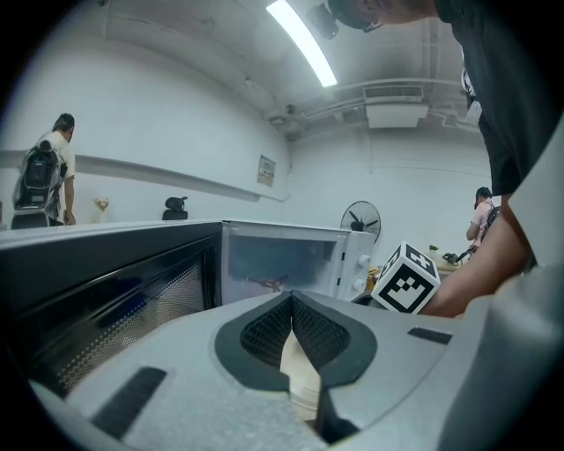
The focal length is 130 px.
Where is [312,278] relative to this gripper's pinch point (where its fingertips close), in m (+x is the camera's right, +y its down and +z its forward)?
(0.086, 0.140, 0.354)

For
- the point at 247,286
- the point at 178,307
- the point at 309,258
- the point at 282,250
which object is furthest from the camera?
the point at 282,250

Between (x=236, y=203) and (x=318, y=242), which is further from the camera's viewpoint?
(x=236, y=203)

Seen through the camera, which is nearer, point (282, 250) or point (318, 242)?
point (318, 242)

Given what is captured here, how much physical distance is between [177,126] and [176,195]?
88.4 cm

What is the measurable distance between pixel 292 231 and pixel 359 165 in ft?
8.22

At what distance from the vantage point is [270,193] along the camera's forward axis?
8.728 feet

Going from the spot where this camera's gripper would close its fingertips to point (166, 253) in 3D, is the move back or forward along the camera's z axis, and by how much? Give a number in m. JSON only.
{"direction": "back", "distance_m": 0.019}

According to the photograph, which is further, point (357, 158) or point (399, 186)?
point (357, 158)

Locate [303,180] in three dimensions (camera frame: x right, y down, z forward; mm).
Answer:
(361, -977, 2746)

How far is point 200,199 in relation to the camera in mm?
1681

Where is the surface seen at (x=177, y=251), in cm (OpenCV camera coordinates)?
(-10.5, 2.5, 10.7)

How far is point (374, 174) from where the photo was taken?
6.514 ft

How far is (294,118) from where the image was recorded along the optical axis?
87.00 inches

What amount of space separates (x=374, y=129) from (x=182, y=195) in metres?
3.38

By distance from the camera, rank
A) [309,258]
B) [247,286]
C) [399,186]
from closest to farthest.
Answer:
[247,286]
[309,258]
[399,186]

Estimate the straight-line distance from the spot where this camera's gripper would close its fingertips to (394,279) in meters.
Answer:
0.12

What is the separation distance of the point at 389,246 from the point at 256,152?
9.189ft

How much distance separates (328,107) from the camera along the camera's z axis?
6.053 feet

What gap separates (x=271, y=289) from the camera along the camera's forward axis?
1.344ft

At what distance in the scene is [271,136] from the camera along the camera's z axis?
2.46m

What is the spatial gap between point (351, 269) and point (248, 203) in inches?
87.94

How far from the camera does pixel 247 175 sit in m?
2.16

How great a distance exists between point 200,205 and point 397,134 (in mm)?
3478

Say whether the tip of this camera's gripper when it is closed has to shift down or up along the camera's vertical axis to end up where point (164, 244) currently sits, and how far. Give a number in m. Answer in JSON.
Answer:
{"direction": "up", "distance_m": 0.038}

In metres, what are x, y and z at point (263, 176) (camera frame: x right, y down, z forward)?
(-0.450, -0.942, 2.439)

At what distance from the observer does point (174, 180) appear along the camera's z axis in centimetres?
136.8
